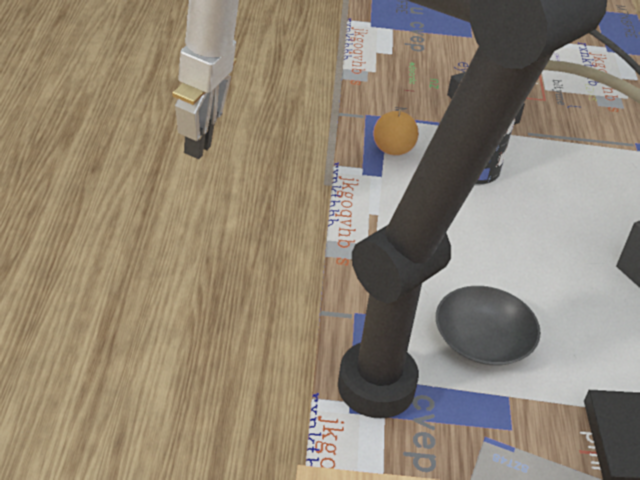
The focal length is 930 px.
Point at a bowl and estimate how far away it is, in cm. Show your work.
Position in the image: (487, 325)
Edge pixels: (436, 312), (539, 338)
Size in pixels = √((539 − 436)² + (338 − 312)²) = 106 px
Real size ≈ 11.3 cm
Distance = focal length × real size ÷ size in pixels = 930 × 11.3 ÷ 106 = 99.1 cm
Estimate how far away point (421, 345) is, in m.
1.008
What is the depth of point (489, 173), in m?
1.206
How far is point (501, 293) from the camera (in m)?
1.043
